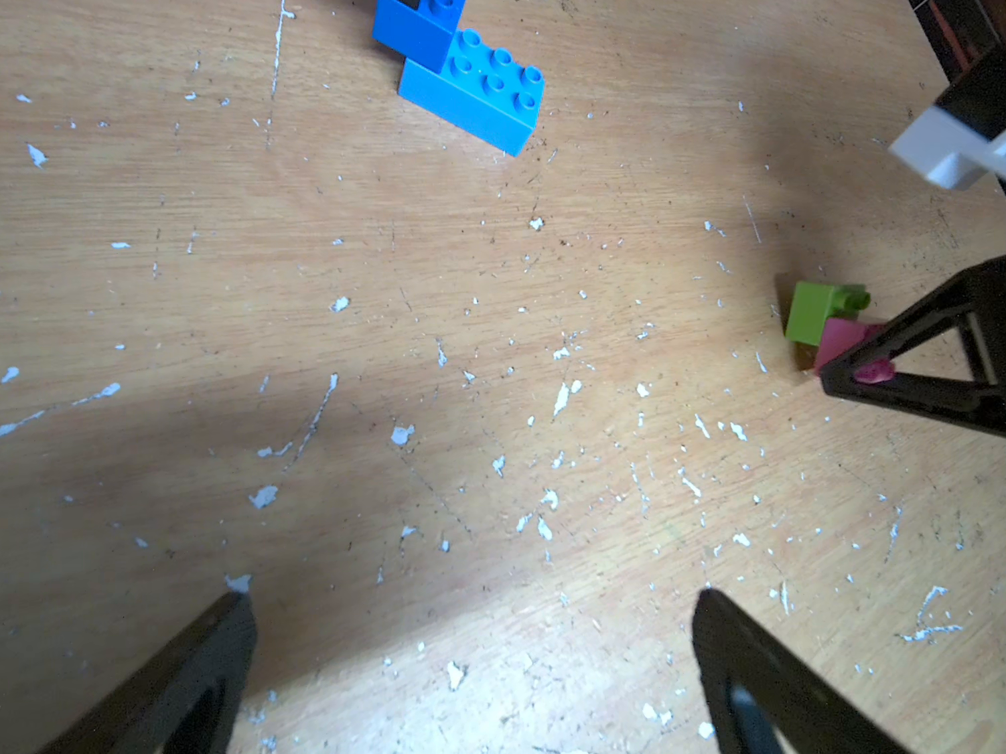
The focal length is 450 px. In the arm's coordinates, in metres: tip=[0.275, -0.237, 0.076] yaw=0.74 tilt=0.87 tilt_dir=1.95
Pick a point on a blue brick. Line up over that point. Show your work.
Blue brick: pixel (485, 94)
Going straight down, the gripper lands at: (387, 577)
Gap right in the image: about 0.030 m
Gap up in the image: about 0.187 m
Image right, in the arm's axes = (cos(yaw), sin(yaw)) = (cos(0.74), sin(0.74)) = (0.738, 0.674)
Image up, in the arm's axes = (-sin(yaw), cos(yaw)) = (-0.674, 0.738)
Move = gap right * image right + gap up * image up = 0.030 * (0.738, 0.674) + 0.187 * (-0.674, 0.738) = (-0.104, 0.158) m
Goal = tip + move = (0.275, -0.237) + (-0.104, 0.158) = (0.171, -0.079) m
Length of the move = sqrt((-0.104)^2 + 0.158^2) = 0.189 m
Lined up before the move (within 0.02 m)? 0.189 >= 0.02, so no
